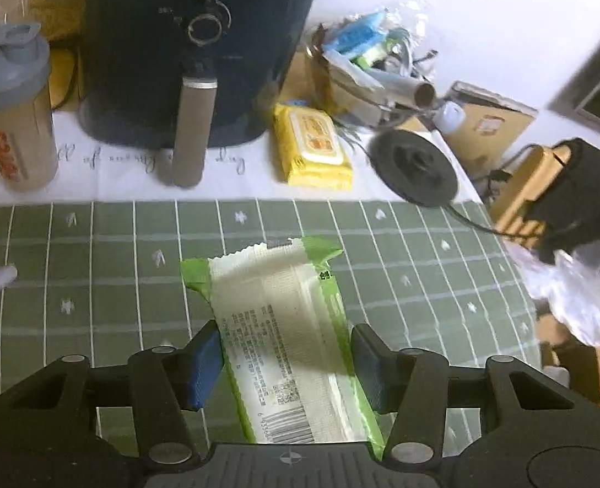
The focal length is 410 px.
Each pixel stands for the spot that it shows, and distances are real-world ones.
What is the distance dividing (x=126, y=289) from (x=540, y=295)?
24.85 inches

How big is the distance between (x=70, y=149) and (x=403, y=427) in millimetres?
486

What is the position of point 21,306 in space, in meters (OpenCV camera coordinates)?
(-0.266, 0.061, 0.323)

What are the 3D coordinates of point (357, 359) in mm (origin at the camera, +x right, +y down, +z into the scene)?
(19, 37, 128)

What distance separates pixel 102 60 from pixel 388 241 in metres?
0.40

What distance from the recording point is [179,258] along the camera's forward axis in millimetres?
409

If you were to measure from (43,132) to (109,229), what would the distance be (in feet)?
0.41

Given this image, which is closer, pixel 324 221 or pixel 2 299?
pixel 2 299

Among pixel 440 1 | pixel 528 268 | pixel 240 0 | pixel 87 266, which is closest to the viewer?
pixel 240 0

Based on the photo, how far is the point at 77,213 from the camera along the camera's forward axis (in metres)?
0.39

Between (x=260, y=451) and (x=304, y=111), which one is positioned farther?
(x=304, y=111)

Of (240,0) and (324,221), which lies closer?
(240,0)

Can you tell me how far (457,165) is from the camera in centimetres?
66.9

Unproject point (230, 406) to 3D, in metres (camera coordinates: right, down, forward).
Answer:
(-0.063, 0.149, 0.351)

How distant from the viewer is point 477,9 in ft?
2.40

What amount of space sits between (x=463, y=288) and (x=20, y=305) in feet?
1.72

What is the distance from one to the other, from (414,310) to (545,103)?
97.0cm

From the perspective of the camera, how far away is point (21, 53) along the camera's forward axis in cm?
24.4

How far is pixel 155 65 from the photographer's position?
1.137 ft

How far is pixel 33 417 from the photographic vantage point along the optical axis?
0.06 meters

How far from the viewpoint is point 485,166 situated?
1.16 metres

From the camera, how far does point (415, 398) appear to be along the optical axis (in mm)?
78

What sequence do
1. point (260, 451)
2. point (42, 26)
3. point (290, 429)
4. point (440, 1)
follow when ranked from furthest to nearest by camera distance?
point (440, 1), point (42, 26), point (290, 429), point (260, 451)
